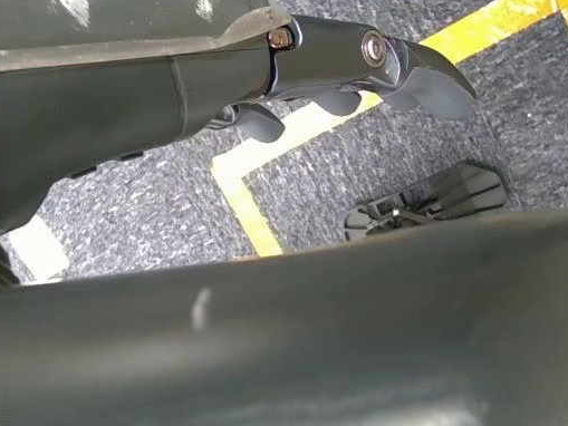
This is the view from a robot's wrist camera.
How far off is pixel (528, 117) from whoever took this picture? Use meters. I'd estimate 0.547 m.
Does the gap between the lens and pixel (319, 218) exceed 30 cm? yes
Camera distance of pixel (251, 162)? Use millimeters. 743 mm.
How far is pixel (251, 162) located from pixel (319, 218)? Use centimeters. ~13.4 cm
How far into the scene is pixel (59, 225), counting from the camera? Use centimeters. The depth is 96.5 cm.
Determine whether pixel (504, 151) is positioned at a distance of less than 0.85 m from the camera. yes
